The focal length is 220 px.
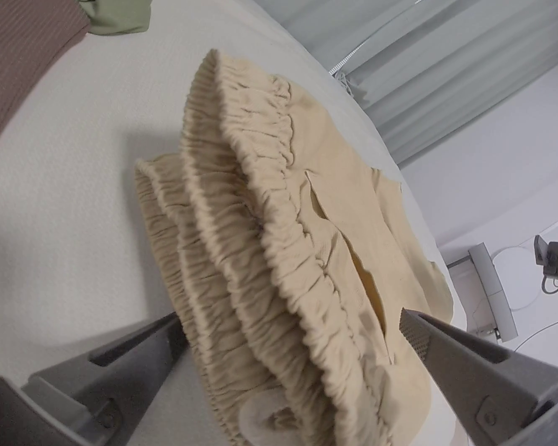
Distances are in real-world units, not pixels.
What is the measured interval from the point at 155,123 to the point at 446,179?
88.69 inches

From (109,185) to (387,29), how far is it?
1450 mm

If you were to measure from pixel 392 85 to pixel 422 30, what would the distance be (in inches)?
16.24

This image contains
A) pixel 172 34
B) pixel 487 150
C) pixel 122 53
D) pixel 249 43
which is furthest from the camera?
pixel 487 150

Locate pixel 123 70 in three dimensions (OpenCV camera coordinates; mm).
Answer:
(-94, -88, 94)

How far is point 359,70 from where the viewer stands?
3.602 ft

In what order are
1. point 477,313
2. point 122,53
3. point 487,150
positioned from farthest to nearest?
point 477,313, point 487,150, point 122,53

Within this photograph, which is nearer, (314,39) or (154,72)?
(154,72)

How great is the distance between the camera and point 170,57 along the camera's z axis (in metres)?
0.127

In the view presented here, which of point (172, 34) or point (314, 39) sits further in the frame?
point (314, 39)

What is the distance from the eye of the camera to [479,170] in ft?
4.697

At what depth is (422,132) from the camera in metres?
1.555

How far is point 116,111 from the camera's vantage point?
0.085m

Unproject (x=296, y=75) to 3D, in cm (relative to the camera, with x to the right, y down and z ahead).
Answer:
(2.9, -27.7, 35.4)

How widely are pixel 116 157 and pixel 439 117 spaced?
6.911 feet

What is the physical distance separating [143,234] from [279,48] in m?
0.493

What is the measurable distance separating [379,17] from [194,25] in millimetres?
1212

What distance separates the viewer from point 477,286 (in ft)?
5.686

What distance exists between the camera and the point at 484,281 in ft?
5.090

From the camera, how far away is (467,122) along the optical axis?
4.769 ft

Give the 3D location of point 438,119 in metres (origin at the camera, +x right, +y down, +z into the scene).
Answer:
(1.333, -0.862, 1.419)

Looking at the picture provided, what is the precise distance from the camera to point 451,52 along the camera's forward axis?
35.01 inches

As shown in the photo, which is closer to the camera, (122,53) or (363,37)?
(122,53)
